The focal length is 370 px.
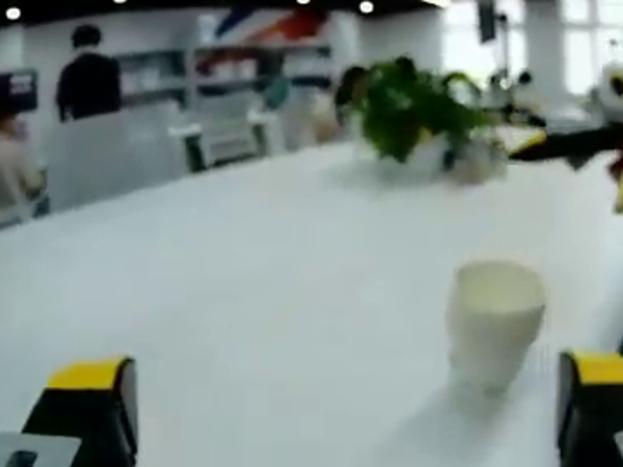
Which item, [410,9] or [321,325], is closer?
[321,325]

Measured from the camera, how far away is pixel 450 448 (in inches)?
9.07

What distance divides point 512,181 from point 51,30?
552.7cm

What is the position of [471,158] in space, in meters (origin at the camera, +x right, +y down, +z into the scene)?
(0.386, -0.177, 0.825)

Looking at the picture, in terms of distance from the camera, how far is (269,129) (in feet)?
10.31

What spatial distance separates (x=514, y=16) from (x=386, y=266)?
6026 millimetres

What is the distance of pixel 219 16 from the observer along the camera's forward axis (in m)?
4.90

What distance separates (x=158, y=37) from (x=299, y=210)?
5079 mm

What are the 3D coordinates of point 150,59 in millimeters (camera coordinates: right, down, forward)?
(-2325, -2385, 4456)

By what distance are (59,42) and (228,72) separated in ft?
8.71

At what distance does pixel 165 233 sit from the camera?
0.70 metres

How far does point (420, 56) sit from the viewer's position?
235.31 inches

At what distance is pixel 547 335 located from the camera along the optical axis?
32.0cm

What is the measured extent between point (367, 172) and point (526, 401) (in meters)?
0.84

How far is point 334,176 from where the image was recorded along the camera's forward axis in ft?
3.31

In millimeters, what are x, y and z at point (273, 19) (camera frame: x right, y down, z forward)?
(-684, -3527, 5416)

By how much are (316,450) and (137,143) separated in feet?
3.65

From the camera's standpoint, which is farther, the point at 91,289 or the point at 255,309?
the point at 91,289

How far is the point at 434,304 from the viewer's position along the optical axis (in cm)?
41.3

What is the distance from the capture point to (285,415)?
0.28 metres

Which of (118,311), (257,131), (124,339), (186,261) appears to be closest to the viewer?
(124,339)

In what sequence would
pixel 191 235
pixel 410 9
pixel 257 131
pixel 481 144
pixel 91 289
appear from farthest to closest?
pixel 410 9 → pixel 257 131 → pixel 481 144 → pixel 191 235 → pixel 91 289
